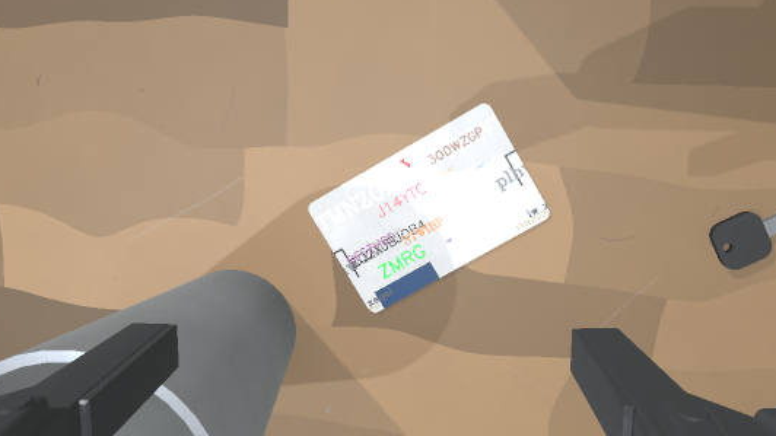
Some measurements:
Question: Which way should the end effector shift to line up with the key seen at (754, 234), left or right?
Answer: Right

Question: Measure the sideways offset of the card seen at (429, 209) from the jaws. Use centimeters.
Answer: Right: 1.2 cm

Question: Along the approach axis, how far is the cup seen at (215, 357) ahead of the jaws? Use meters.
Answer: 0.036 m

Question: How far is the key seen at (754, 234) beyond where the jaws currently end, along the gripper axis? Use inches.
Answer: 4.0 in

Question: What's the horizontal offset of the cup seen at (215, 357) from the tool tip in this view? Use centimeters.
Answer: Left: 4.9 cm

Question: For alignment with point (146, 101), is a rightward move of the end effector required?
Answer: No

